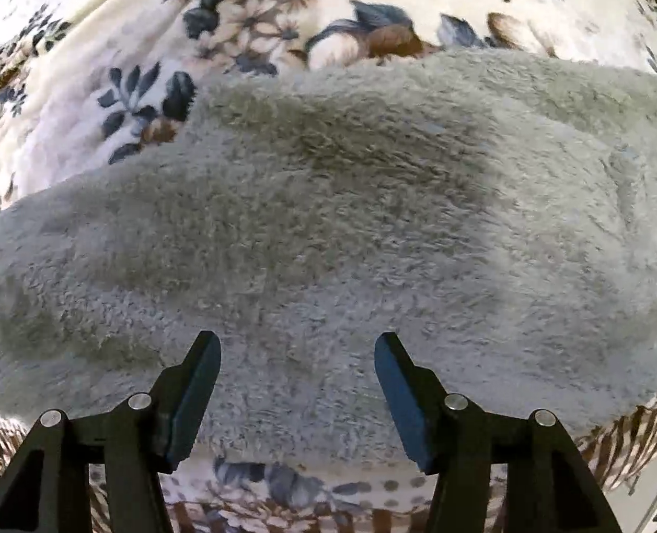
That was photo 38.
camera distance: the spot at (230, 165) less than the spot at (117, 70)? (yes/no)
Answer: Yes.
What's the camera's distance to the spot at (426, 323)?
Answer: 179 mm.
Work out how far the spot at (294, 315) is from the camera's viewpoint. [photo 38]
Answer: 178 mm.
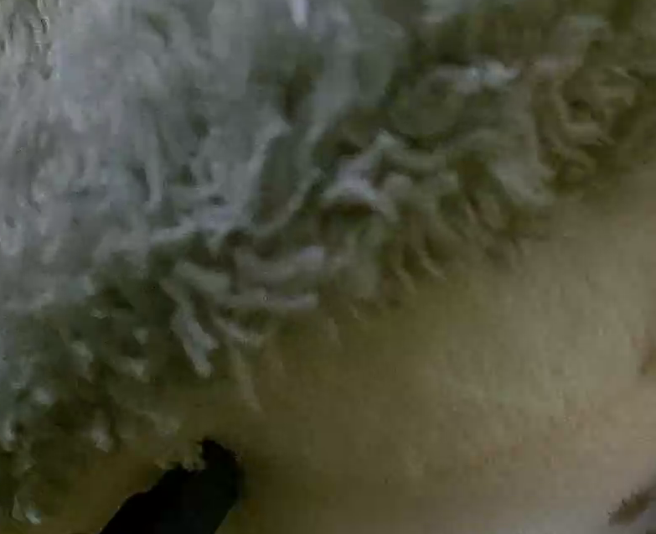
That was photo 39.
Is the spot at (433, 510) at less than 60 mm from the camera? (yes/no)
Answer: No.
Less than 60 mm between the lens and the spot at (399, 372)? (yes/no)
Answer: No.
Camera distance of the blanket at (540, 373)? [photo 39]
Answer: 93 mm.
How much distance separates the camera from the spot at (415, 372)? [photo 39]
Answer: 99 mm.
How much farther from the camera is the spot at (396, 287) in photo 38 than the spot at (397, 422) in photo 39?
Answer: 78 mm.
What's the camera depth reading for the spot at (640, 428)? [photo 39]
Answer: 90 mm.
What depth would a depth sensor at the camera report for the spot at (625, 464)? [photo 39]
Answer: 90 mm.
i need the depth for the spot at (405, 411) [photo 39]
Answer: 100 mm.
